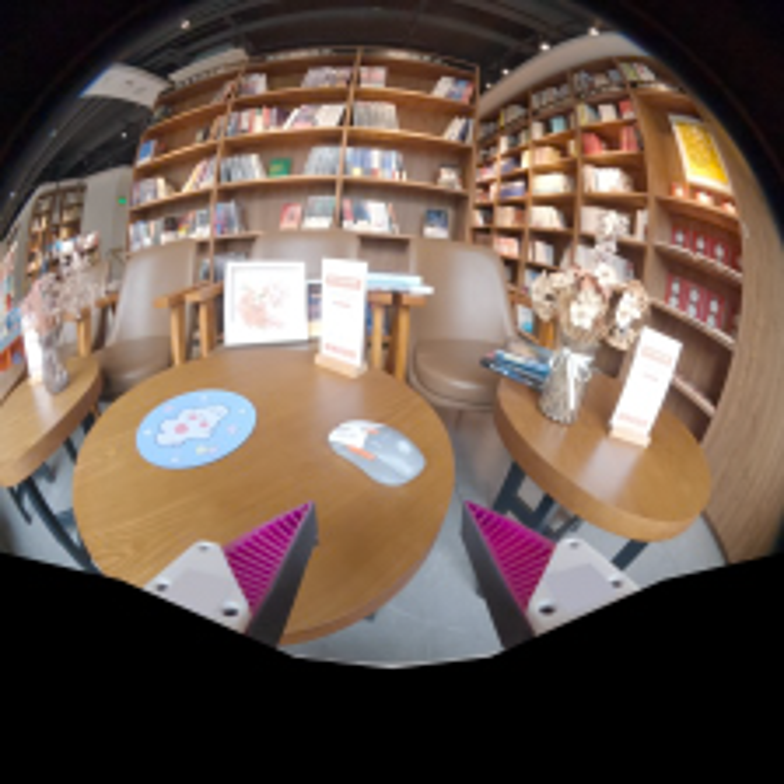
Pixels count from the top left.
[request] If I nudge the white sign card at (x=642, y=407) closer to the mouse at (x=379, y=449), which way does it travel in the photo, right or left?
[reply] left
[request] If someone at the camera is told to take the rightmost of the two, which do they pick, the white sign card at (x=642, y=407) or the mouse at (x=379, y=449)?
[reply] the white sign card
